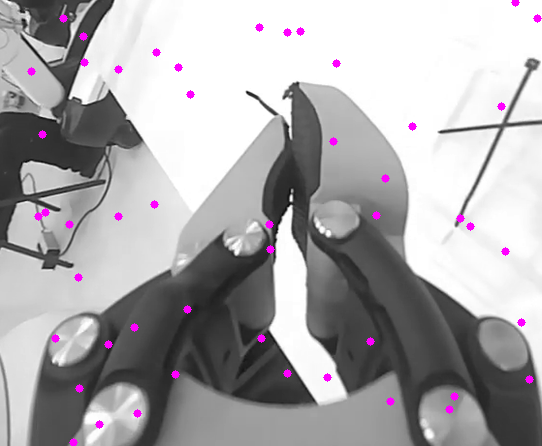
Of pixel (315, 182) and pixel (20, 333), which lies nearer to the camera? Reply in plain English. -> Pixel (315, 182) is closest.
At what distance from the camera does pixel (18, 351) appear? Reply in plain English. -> 53 centimetres, roughly.
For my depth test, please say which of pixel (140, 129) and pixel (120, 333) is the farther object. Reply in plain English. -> Pixel (140, 129) is further.
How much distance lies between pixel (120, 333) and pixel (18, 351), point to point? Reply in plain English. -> It's about 52 centimetres.
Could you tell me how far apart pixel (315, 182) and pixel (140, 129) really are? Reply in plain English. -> 51 centimetres or so.
